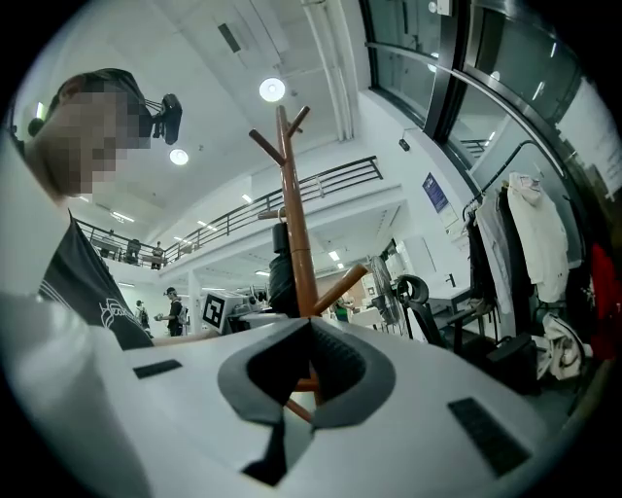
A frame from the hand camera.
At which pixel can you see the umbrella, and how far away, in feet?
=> (283, 267), 0.8 ft
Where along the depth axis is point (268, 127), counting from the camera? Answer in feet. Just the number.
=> 11.0
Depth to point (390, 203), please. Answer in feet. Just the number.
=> 7.6
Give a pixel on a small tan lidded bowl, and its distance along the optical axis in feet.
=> not in frame
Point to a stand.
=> (293, 234)
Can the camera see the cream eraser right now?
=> no
